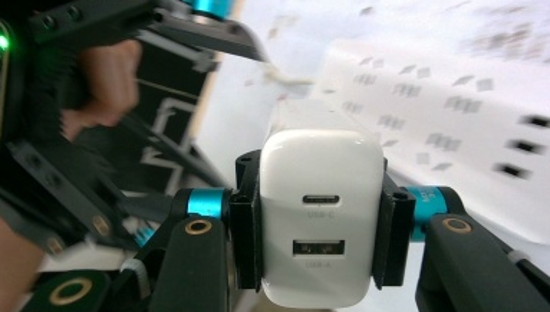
How much extra depth does the surface at (289, 0) have over the surface at (306, 161) (cm)? Format: JSON
Answer: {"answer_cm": 34.7}
Give me the range from the camera to the white plastic USB charger at (320, 214). In cm, please. Format: JSON
Answer: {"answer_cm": 8.2}
So is the surface at (514, 48) further from the camera than 8.1 cm, would you say? Format: JSON
Answer: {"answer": true}
How far away from the viewer does the surface at (454, 109) sit (cm)? Format: JSON
Answer: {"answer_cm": 19.1}
